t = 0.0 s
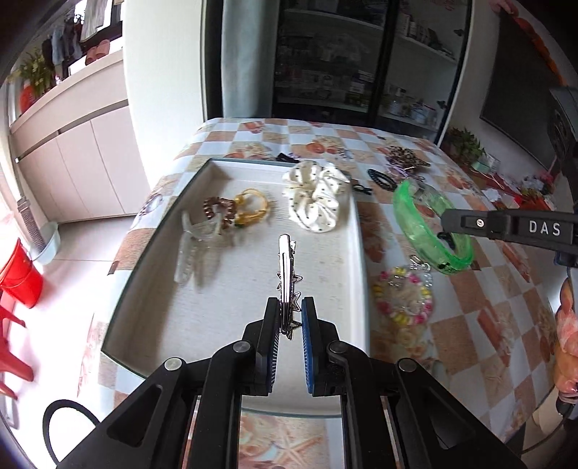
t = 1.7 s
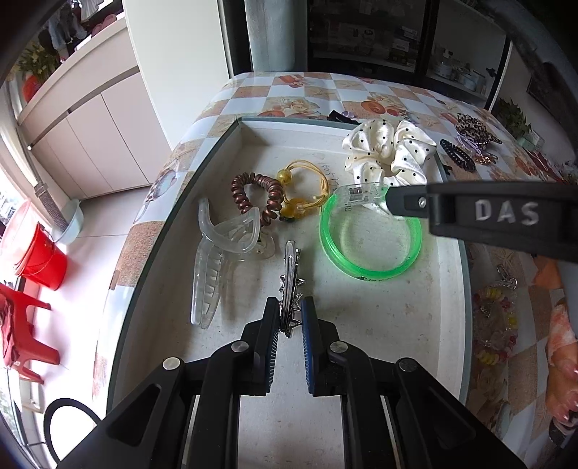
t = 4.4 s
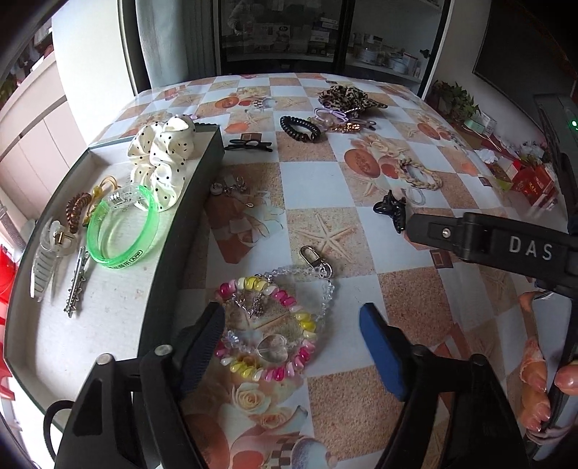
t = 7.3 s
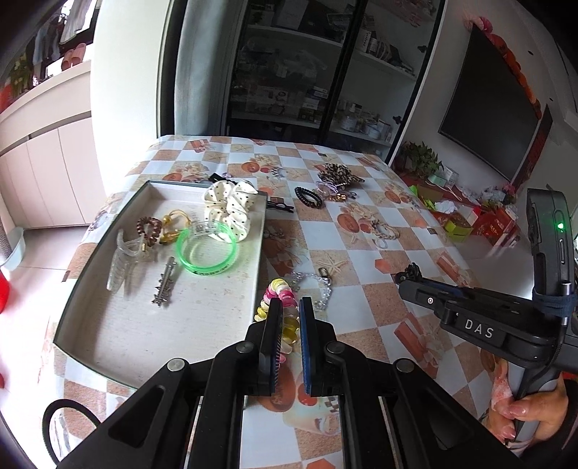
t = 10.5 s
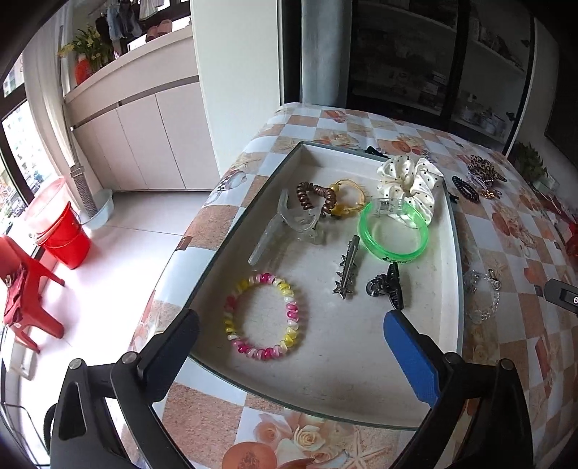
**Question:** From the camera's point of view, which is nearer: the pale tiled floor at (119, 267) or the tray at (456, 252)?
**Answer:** the tray

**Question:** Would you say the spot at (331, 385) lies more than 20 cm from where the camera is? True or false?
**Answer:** false

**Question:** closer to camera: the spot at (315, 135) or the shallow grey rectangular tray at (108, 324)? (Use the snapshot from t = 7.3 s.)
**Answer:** the shallow grey rectangular tray at (108, 324)

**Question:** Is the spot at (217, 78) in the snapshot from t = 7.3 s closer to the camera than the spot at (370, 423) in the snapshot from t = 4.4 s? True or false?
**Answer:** false

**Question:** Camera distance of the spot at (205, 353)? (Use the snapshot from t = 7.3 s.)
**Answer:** 18.7 cm

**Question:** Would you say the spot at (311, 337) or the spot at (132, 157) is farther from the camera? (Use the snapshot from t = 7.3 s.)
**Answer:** the spot at (132, 157)

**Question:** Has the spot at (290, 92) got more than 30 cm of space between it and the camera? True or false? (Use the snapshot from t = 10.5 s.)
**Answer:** true

